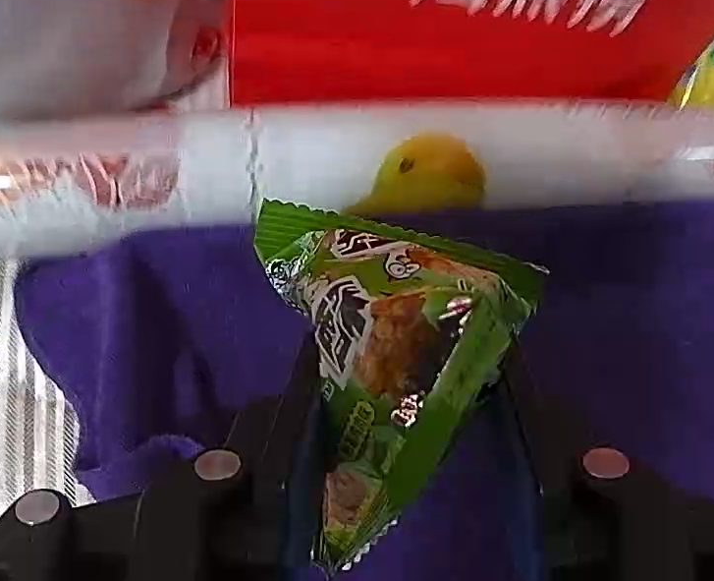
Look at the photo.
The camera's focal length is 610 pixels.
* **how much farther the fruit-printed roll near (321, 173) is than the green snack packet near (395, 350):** 9.5cm
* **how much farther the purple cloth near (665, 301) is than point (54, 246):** 6.0cm
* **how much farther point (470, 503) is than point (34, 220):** 2.8cm
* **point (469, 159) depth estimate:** 20.3cm
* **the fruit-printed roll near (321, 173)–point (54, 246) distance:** 9.6cm
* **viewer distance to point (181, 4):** 22.4cm
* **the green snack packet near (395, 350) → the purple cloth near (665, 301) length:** 20.0cm
